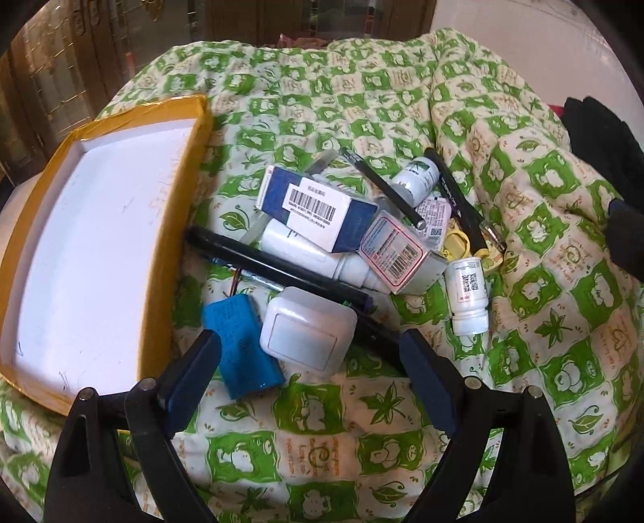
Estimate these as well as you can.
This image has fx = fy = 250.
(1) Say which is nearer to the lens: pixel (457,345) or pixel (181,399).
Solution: Pixel (181,399).
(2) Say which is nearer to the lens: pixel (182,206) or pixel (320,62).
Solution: Pixel (182,206).
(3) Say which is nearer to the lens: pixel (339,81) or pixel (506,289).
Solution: Pixel (506,289).
